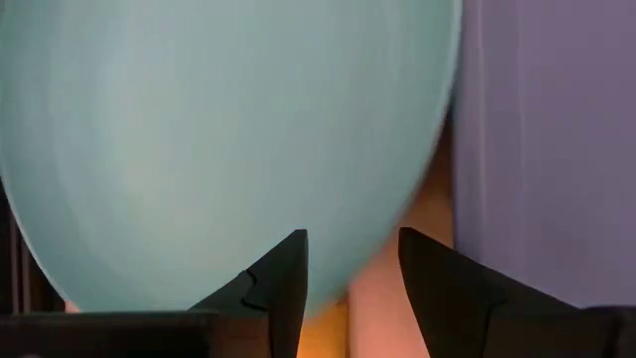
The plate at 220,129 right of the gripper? No.
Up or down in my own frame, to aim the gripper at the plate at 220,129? It's up in the gripper's frame.
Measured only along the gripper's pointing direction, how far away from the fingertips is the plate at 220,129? About 2.1 in along the axis.
